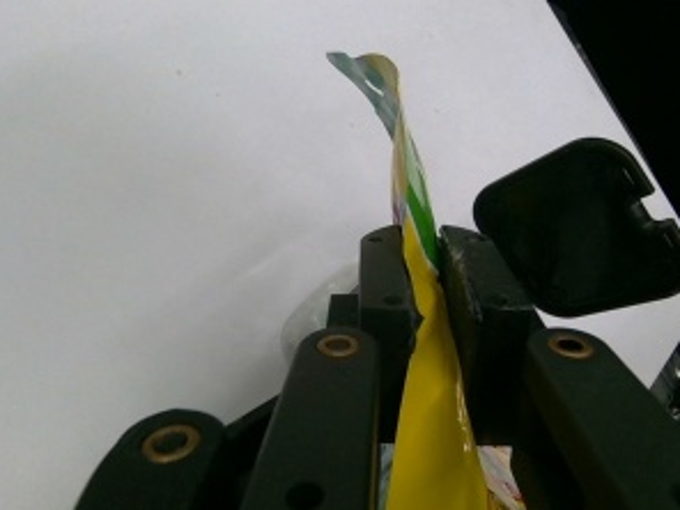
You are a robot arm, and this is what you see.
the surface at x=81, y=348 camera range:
9 inches
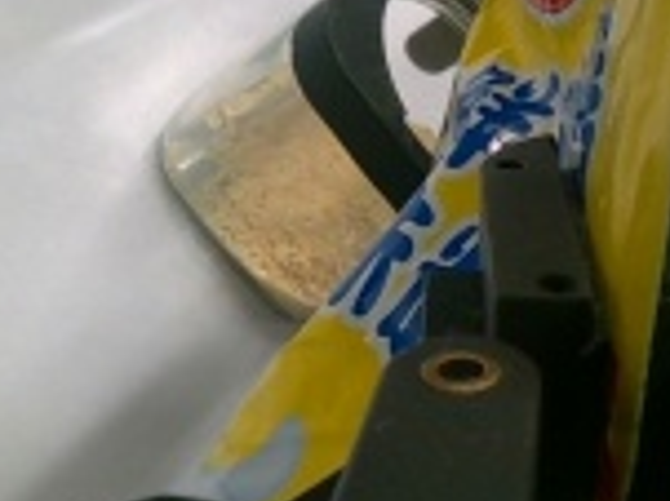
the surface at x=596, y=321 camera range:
3 inches
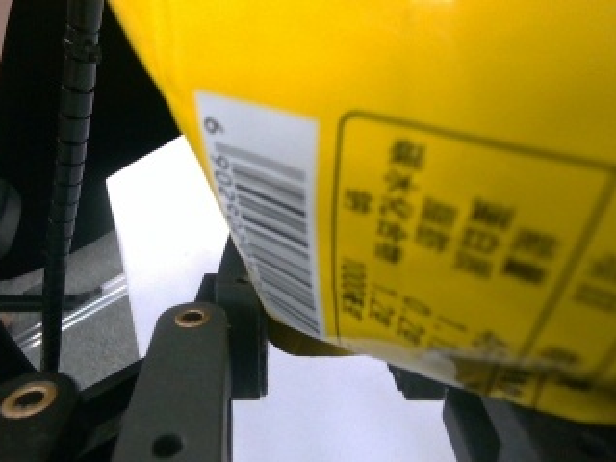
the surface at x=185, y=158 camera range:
14 inches
